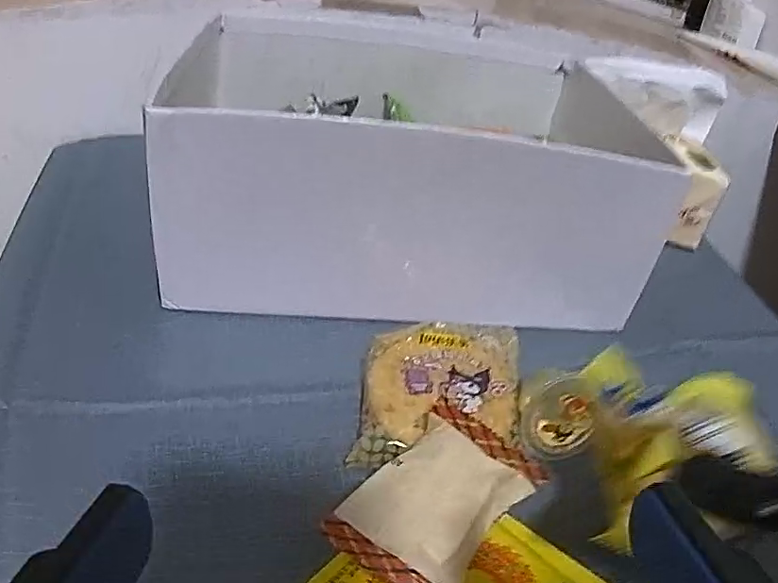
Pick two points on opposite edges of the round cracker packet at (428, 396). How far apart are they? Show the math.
True size ≈ 7.8 cm
Edge pixels: (362, 397), (518, 396)
Size in the image = √((518 − 362)² + (397 − 396)²) = 156 px
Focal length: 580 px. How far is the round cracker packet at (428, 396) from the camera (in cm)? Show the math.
Depth = focal length × true size / size in the image = 580 × 7.8 / 156 = 29.0 cm
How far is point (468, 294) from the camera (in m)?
0.323
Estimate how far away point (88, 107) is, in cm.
43.0
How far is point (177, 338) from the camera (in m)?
0.295
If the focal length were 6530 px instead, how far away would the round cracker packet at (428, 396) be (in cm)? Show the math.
Depth = focal length × true size / size in the image = 6530 × 7.8 / 156 = 326.5 cm
